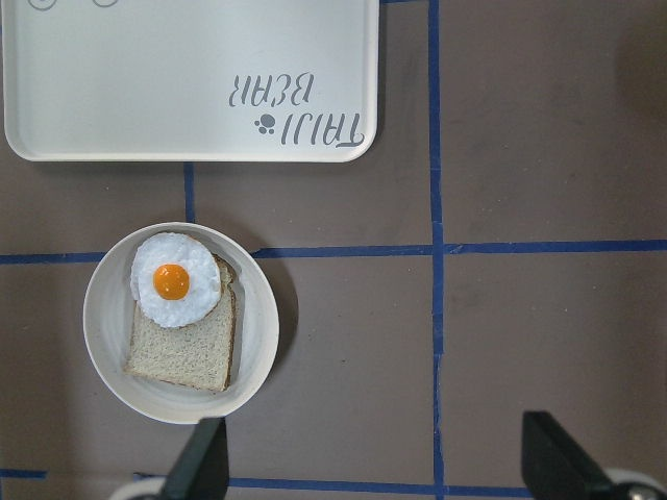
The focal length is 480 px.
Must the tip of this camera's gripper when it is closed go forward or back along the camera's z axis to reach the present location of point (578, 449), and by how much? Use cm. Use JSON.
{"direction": "back", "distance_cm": 3.9}

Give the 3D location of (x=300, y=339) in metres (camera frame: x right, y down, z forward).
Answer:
(-0.035, 0.088, 0.481)

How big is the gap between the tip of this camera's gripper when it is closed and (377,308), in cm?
31.2

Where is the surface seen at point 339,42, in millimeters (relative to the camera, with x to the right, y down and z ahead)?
(3, -196, 457)

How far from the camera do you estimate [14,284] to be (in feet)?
1.682

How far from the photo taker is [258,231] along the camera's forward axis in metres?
0.479

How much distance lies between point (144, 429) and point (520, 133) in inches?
18.78

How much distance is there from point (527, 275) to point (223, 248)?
0.947 feet

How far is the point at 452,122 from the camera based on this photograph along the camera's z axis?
1.482 ft

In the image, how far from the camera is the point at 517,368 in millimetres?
459

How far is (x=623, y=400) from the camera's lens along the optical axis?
450mm

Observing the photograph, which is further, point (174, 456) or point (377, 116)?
point (174, 456)

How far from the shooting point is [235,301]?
0.475 m

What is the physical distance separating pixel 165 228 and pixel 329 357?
0.203m

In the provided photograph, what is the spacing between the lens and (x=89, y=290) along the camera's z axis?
1.551 ft

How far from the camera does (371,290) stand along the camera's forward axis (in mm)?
470

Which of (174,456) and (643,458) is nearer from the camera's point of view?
(643,458)

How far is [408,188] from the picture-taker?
18.12 inches

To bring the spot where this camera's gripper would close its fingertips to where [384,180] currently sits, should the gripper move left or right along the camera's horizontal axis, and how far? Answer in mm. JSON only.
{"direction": "right", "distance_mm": 34}

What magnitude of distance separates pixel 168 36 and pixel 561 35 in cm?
37.0

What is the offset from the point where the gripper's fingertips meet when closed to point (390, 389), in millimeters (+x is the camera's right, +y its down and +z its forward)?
(42, 78, 314)

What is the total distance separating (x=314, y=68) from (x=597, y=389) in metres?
0.403

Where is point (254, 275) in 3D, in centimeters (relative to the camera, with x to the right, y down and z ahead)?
(-7.7, 2.4, 46.2)

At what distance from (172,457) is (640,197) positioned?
0.523m

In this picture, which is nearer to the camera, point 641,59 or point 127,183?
point 641,59
